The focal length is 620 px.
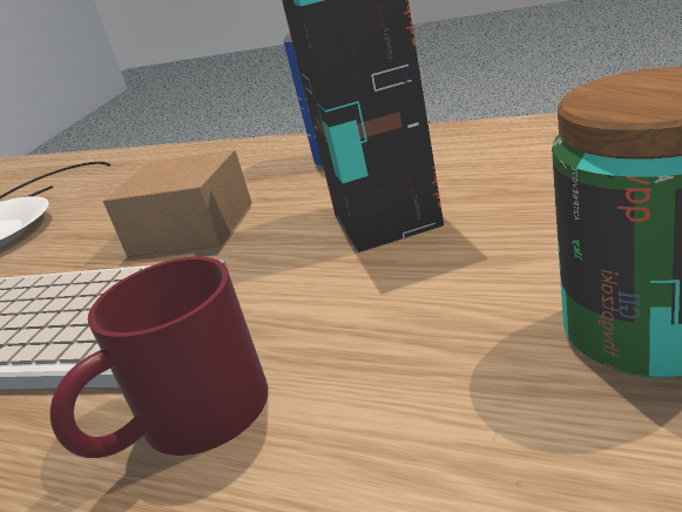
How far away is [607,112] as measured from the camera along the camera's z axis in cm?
25.5

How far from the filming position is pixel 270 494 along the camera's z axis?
0.928 feet

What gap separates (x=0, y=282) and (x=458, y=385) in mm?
402

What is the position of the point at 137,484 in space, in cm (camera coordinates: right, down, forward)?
(-9.9, 11.2, 30.7)

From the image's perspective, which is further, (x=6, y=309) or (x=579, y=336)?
(x=6, y=309)

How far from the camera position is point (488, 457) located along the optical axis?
0.899 ft

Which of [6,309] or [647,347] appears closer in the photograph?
[647,347]

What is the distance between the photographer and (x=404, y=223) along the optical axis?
465 millimetres

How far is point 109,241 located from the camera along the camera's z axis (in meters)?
0.596

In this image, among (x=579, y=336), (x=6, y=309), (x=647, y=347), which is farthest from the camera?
(x=6, y=309)

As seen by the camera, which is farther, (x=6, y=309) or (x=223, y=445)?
(x=6, y=309)

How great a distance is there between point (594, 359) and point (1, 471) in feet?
1.031

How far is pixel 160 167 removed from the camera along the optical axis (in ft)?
1.891

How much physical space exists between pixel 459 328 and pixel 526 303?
4.3 centimetres

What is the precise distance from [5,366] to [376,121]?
0.292m

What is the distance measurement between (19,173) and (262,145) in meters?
0.395

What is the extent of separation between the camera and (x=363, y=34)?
1.312 feet

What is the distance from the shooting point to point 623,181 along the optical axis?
0.247 meters

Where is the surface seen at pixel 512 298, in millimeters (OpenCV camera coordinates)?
(102, 26, 373)

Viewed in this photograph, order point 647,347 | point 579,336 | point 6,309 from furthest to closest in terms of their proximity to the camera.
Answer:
1. point 6,309
2. point 579,336
3. point 647,347

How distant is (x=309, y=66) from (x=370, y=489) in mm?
276

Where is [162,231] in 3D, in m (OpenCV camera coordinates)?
(-0.152, -0.021, 0.533)

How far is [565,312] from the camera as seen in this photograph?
318 millimetres
